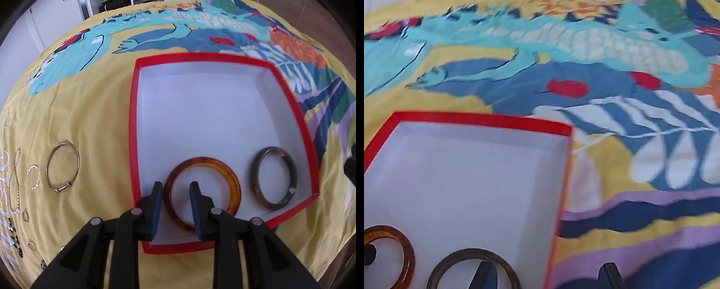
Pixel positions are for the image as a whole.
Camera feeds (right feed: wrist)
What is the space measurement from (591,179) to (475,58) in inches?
13.14

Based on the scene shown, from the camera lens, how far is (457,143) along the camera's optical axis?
0.986 ft

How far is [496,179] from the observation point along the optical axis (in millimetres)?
271

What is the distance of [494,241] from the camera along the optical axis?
220 millimetres

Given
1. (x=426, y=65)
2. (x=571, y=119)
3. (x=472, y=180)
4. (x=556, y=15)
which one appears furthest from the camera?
(x=556, y=15)

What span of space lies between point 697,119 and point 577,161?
8.51 inches

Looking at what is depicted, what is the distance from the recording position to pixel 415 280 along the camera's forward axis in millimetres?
187

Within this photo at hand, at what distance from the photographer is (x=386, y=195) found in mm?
249

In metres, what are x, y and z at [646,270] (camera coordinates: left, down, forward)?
(-0.082, 0.095, 0.189)

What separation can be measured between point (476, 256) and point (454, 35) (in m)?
0.537

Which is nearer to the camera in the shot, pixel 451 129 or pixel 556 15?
pixel 451 129

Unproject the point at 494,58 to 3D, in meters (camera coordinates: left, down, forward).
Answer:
(0.083, -0.156, 0.476)

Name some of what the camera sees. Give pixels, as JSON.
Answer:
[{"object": "dark bangle", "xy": [460, 253]}, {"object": "amber bangle", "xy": [408, 261]}]

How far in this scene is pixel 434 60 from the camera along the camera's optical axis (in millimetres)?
484

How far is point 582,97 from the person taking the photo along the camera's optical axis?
1.280 ft

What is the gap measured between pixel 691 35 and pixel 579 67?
39.8cm

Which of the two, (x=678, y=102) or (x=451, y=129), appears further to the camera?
(x=678, y=102)

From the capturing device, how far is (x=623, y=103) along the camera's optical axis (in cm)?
37.3
